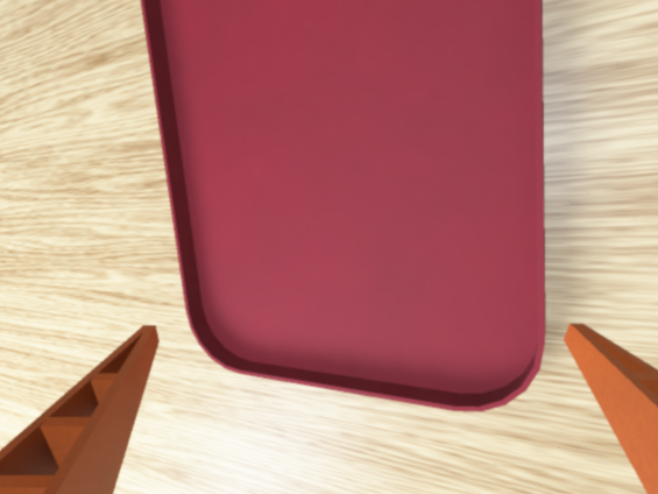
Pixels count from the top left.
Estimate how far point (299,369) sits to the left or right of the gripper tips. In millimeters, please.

12 left

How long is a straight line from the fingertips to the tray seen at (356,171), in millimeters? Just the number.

109

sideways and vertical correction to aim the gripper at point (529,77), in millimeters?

63 right and 30 up

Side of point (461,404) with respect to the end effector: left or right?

right

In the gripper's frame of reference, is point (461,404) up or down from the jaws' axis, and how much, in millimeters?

82 down

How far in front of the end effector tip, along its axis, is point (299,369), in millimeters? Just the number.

90

